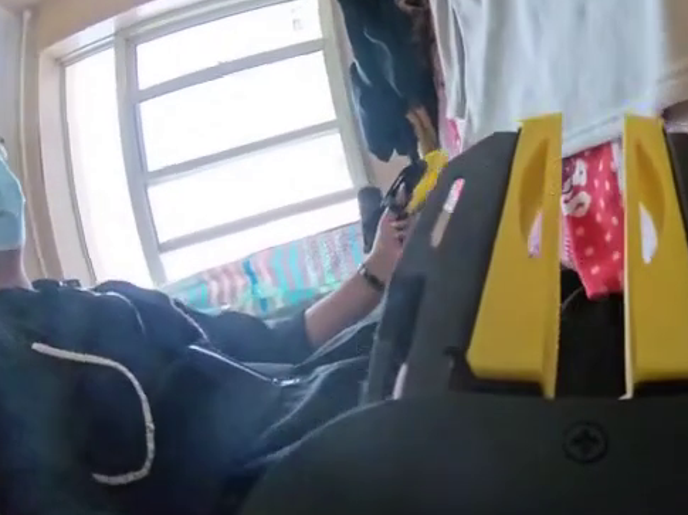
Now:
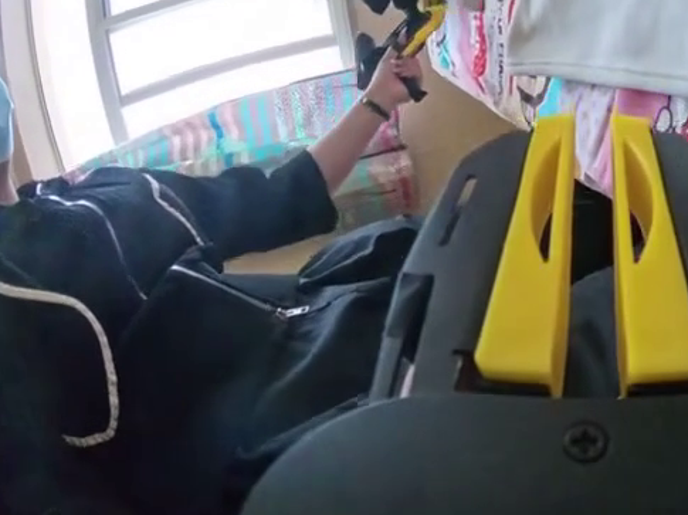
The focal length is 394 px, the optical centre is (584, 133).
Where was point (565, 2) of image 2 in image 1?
[489, 120]
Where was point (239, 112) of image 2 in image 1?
[271, 261]
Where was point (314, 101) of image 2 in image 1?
[340, 248]
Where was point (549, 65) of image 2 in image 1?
hidden
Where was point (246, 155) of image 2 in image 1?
[279, 299]
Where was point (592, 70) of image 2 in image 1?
hidden
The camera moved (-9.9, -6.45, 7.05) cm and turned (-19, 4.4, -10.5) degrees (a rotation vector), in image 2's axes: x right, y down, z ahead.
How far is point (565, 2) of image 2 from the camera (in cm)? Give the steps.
In image 1: (489, 120)
Lens distortion: small
With the camera's turn undone = (489, 120) rotated by (19, -4.4, 10.5) degrees = (465, -41)
Parallax in x = 465 - 565 = -100 px
Pixels from centre = 465 - 584 = -119 px
Depth = (focal length * move right - pixels from centre * move ahead) / parallax = (394 * (-9.9) - (-119) * 7.05) / (-100) = (-3900.6 - (-838.95)) / (-100) = -3061.65 / (-100) = 30.6 cm
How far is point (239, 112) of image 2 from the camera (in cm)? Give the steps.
In image 1: (271, 261)
Lens distortion: too large to triangulate
Estimated depth: about 108.3 cm
